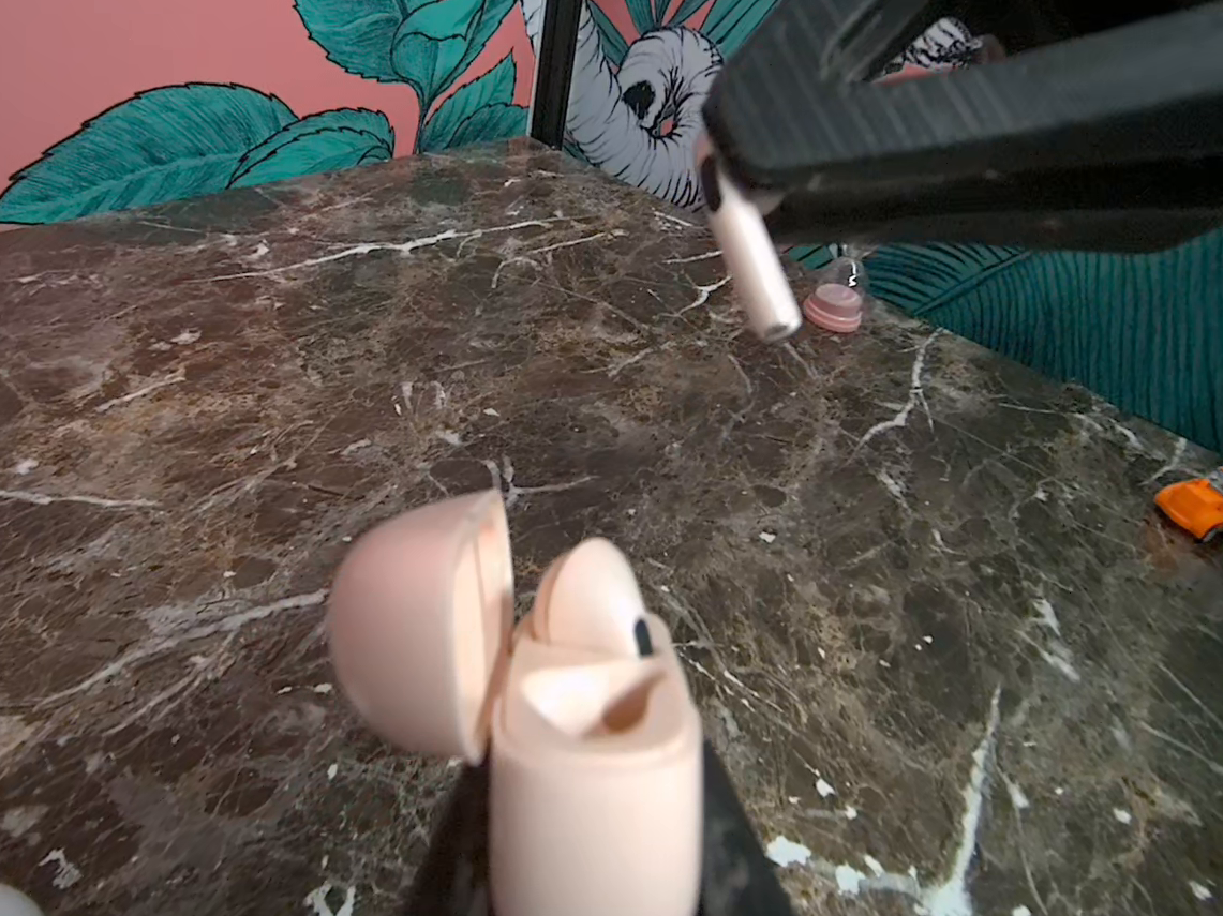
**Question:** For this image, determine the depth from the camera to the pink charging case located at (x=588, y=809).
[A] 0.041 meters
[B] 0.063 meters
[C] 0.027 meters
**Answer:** B

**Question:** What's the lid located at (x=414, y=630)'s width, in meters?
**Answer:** 0.019 meters.

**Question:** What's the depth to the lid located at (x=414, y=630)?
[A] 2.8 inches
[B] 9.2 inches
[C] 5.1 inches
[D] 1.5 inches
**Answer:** A

